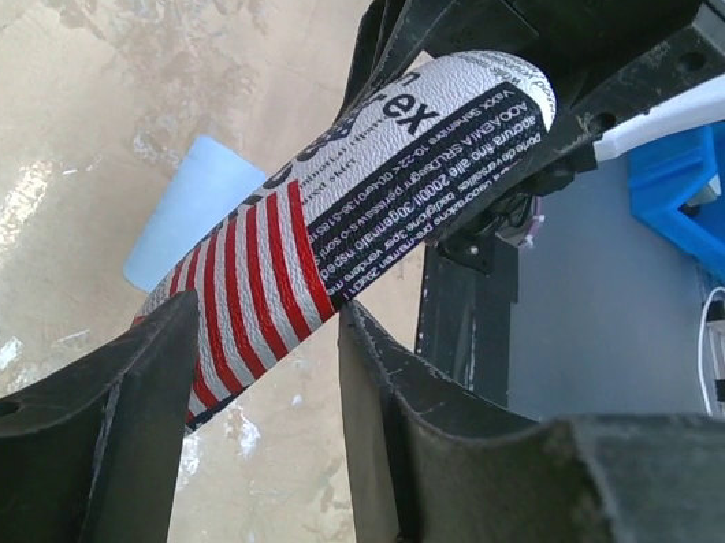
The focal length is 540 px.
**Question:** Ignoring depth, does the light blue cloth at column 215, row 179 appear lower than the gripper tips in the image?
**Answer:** no

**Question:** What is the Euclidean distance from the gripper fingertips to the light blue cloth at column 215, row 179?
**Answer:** 11.6 inches

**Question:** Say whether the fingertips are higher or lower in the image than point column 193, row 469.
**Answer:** higher

